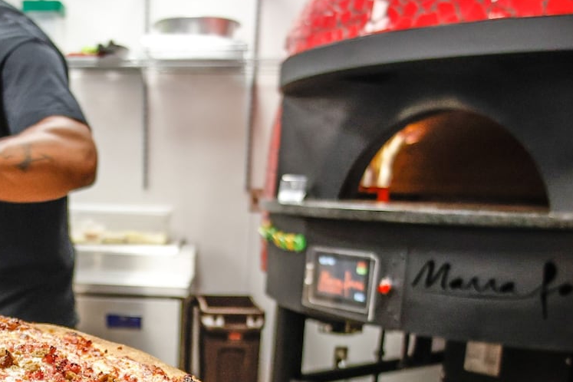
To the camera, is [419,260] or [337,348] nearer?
[419,260]

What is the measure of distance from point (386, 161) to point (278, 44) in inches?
41.6

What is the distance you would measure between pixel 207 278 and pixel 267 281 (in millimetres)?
1304

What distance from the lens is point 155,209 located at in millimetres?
2911

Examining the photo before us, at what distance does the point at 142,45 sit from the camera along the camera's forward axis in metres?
2.98

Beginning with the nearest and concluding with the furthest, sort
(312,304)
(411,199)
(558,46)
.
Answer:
(558,46), (312,304), (411,199)

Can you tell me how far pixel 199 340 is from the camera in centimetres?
250

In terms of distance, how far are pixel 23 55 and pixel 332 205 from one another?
90cm

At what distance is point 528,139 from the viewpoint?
151cm

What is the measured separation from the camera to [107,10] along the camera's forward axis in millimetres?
3074

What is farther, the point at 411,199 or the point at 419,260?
the point at 411,199

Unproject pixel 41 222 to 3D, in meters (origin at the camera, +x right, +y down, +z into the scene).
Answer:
(-0.69, 0.09, 1.49)

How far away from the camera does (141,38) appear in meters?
3.05

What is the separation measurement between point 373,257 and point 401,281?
0.10 meters

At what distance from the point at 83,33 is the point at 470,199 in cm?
221

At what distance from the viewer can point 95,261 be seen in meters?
2.61

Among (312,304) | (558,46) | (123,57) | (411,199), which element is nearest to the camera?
(558,46)

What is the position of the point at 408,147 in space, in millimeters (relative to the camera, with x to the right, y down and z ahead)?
(507, -169, 2412)

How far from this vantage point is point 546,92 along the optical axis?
4.91 ft

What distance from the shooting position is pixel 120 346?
2.54 feet

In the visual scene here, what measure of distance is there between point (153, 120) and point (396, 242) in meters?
1.99

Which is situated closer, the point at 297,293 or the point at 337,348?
the point at 297,293

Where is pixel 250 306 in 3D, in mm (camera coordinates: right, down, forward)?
(-179, 562, 2567)
